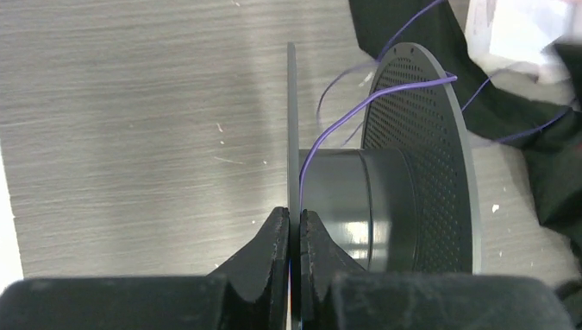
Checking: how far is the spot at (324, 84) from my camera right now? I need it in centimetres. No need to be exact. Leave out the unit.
45
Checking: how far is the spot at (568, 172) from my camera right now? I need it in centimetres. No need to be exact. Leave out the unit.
45
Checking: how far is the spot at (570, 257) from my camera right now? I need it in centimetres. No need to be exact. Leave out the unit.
50
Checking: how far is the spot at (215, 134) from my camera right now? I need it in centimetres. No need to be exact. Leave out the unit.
44
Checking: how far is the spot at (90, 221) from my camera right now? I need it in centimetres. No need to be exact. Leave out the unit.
44
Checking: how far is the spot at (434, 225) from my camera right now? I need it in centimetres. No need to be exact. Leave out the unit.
16
